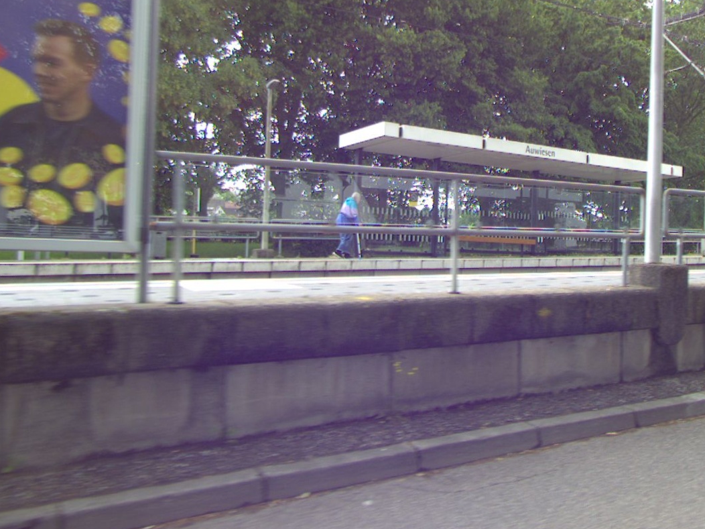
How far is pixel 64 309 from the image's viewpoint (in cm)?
370

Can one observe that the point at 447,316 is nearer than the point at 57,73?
No

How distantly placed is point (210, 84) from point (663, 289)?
21383 millimetres

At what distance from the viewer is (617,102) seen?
30.3 metres

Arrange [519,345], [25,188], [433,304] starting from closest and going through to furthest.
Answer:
[25,188] → [433,304] → [519,345]

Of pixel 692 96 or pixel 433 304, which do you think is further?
pixel 692 96

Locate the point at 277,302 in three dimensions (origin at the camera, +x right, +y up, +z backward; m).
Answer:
(-0.46, -0.23, -4.24)

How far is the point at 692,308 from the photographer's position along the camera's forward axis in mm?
6093

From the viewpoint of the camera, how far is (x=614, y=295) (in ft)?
18.4

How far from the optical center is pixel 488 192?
117 feet

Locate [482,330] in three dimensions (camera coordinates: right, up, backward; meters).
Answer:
(1.00, -0.49, -5.03)

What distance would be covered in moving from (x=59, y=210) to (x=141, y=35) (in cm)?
112

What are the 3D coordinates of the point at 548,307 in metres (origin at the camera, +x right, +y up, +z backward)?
(1.59, -0.34, -5.27)

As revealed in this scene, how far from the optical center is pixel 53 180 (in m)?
3.79

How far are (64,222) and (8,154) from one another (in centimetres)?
45

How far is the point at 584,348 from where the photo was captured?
562 cm

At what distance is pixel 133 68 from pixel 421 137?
468 inches

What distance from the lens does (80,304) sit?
372 centimetres

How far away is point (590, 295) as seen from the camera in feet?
18.0

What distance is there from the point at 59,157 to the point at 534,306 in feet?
11.5

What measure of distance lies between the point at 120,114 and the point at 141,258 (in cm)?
84

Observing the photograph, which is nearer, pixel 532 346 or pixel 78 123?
pixel 78 123

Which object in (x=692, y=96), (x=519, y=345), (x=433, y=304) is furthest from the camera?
(x=692, y=96)
